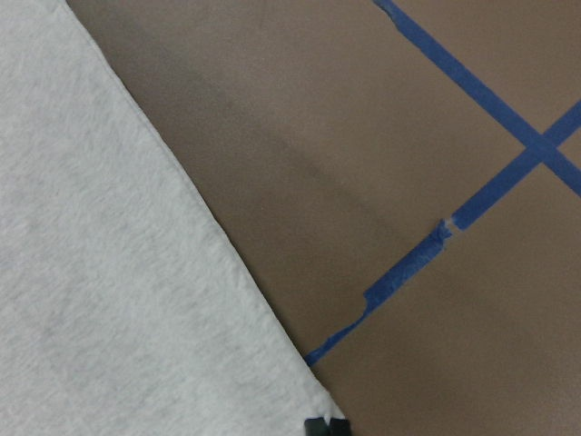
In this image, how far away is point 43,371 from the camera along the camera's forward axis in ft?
0.755

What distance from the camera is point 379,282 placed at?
0.215 m

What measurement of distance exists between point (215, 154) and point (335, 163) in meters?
0.069

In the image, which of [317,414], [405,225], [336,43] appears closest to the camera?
[317,414]

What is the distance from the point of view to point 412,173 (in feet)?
0.729

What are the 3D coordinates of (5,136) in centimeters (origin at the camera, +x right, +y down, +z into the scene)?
(-18.1, -5.1, 26.5)

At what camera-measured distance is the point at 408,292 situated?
0.695 feet

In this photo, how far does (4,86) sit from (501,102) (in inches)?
11.97

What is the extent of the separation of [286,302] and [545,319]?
4.94 inches

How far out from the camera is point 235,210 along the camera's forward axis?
9.20 inches

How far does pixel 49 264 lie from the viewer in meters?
0.243

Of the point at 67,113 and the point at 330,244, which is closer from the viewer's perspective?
the point at 330,244

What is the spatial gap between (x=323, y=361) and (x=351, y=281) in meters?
0.043

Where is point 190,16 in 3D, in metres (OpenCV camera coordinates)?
(-0.063, -0.125, 0.262)

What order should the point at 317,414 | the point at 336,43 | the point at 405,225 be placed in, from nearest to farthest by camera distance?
the point at 317,414
the point at 405,225
the point at 336,43

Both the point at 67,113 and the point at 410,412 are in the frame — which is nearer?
the point at 410,412

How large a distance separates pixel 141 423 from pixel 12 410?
0.075 m

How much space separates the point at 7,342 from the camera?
236 mm

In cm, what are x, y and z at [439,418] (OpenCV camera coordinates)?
(7.0, 9.6, 19.9)

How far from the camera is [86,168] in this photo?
0.253m

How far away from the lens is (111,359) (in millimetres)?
227

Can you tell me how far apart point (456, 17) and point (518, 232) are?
0.123 metres
